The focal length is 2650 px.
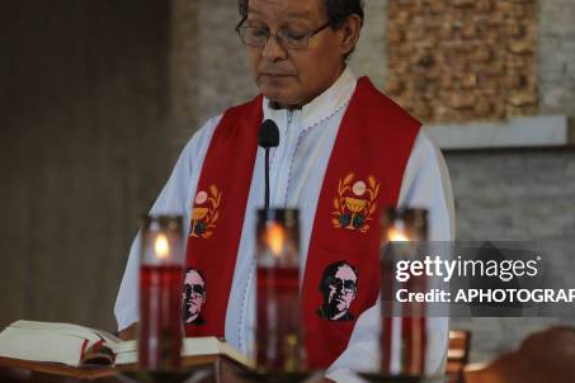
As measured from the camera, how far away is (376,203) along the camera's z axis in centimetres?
662

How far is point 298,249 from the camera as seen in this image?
3.33 metres

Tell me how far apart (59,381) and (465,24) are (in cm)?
799

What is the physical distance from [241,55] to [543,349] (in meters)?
2.97

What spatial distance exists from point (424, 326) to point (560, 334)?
8.03 meters

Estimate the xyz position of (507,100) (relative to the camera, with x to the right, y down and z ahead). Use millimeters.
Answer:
(1030, -426, 12401)

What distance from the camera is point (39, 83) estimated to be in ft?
46.1

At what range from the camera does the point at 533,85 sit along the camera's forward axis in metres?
12.3

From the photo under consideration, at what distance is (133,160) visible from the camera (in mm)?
14649

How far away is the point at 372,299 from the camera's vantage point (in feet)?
20.4

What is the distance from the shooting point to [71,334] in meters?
4.86

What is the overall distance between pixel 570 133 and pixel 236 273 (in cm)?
588

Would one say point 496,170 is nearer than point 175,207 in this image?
No

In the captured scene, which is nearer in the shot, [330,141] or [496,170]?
[330,141]

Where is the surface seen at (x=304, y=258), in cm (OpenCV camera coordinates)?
(4, 16, 651)

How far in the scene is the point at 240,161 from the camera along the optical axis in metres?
6.85

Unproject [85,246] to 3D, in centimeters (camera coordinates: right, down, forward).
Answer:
(-109, 30, 1432)

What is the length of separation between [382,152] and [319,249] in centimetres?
35

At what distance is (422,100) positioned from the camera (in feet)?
41.5

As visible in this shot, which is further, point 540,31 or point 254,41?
point 540,31

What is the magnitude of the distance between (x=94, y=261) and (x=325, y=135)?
7.75m
